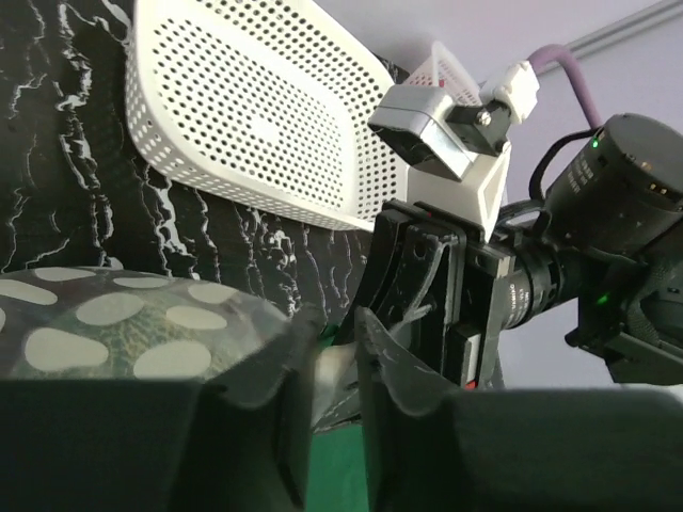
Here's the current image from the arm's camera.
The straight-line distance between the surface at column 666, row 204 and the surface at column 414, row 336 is 13 centimetres.
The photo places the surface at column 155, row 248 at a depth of 36 centimetres.
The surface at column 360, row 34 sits 66 centimetres from the camera.
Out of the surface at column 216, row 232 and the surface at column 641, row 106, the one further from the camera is the surface at column 641, row 106.
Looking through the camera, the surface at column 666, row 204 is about 18 centimetres away.
